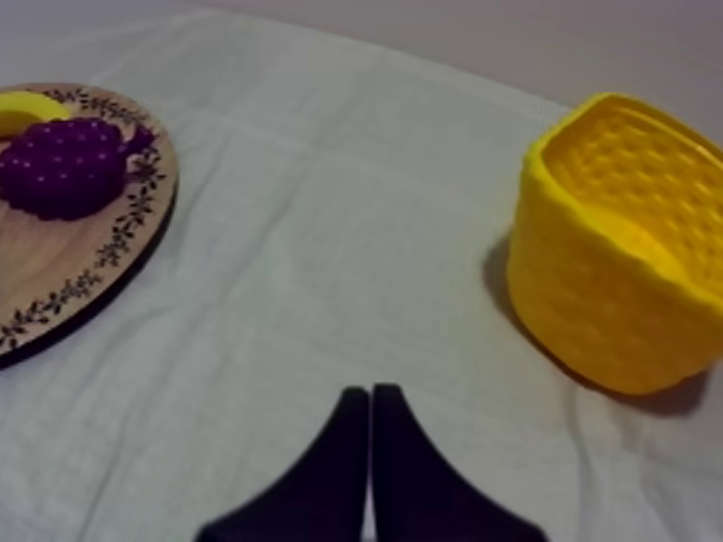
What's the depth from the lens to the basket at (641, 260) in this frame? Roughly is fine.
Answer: About 0.25 meters.
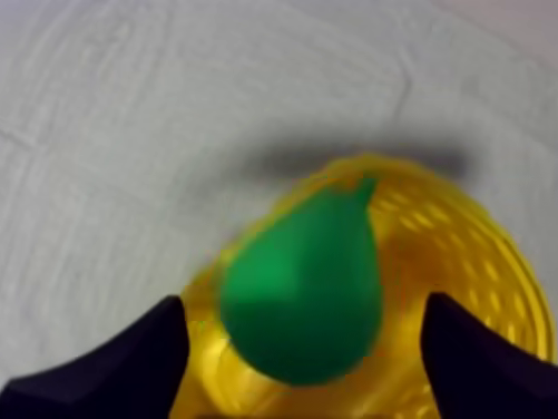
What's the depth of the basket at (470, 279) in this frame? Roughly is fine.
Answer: About 0.24 meters.
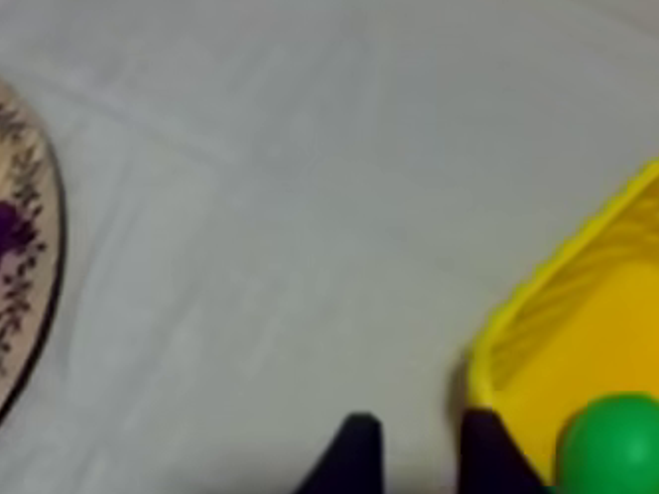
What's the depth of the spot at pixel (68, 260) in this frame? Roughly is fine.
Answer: About 0.41 meters.
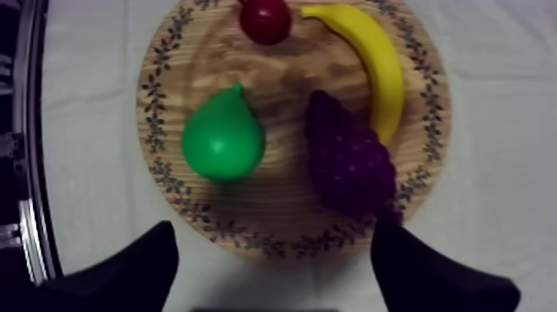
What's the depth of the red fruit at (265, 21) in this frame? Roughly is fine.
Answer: About 0.26 meters.
